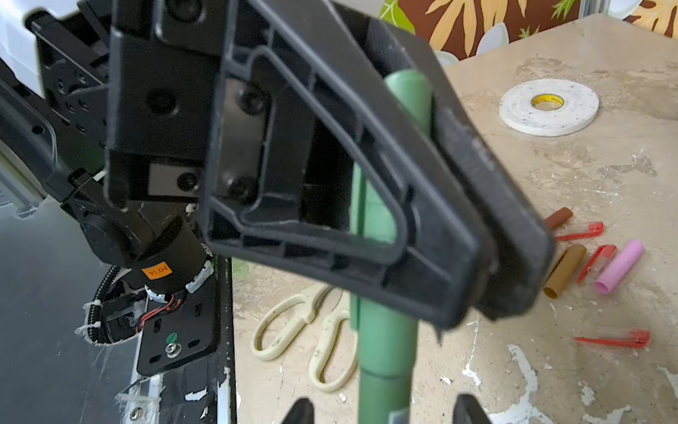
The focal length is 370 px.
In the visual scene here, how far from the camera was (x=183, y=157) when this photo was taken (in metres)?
0.108

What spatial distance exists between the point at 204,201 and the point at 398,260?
6.8 cm

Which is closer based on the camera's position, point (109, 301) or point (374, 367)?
point (374, 367)

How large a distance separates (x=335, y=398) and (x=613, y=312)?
231 mm

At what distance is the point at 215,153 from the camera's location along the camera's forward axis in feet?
0.330

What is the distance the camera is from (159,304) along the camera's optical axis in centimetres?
40.3

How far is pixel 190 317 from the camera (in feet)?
1.263

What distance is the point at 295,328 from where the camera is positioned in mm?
345

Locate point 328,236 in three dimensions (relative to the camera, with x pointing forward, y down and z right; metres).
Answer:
(0.077, 0.005, -0.002)

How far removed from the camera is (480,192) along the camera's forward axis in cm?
6.8

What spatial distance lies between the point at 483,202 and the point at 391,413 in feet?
0.149

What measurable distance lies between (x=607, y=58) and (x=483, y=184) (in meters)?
0.636

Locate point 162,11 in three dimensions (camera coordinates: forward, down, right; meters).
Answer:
(0.087, -0.042, -0.038)

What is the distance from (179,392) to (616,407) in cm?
34.1

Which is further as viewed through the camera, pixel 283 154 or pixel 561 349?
pixel 561 349

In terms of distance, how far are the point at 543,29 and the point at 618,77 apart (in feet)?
0.836

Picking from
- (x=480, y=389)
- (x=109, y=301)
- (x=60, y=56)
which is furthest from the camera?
(x=109, y=301)

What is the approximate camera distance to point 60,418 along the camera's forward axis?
14.08 inches

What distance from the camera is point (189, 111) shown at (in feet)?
0.338

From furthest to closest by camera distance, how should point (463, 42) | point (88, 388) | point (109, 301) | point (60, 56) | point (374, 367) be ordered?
1. point (463, 42)
2. point (109, 301)
3. point (88, 388)
4. point (60, 56)
5. point (374, 367)

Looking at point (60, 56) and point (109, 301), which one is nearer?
point (60, 56)

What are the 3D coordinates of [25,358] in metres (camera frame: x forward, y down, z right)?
(0.417, 0.137, -0.311)

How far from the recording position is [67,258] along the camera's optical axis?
516 millimetres
